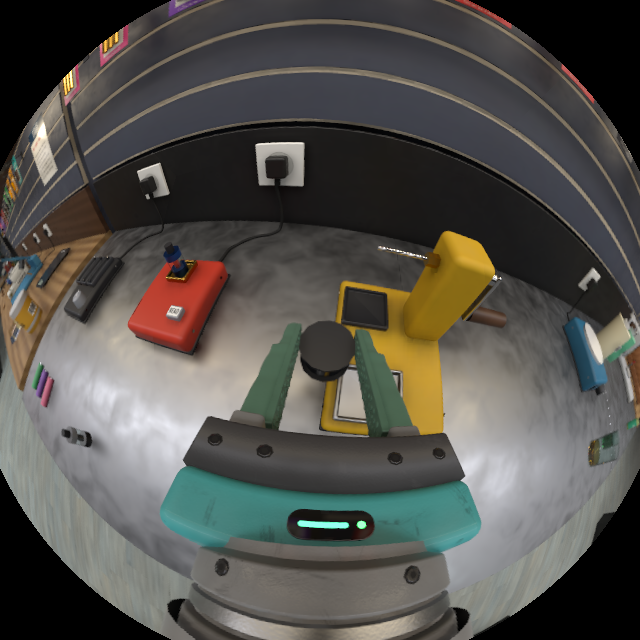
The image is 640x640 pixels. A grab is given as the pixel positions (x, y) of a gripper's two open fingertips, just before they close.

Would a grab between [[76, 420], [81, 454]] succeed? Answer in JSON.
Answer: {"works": true}

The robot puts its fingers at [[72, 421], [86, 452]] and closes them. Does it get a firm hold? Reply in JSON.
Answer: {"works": true}

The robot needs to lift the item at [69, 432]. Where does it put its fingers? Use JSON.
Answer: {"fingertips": [[78, 422], [78, 452]]}

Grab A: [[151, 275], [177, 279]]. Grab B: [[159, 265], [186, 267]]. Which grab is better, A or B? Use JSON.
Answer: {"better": "B", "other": "misses"}

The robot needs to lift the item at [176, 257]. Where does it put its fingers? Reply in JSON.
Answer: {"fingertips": [[159, 274], [194, 251]]}

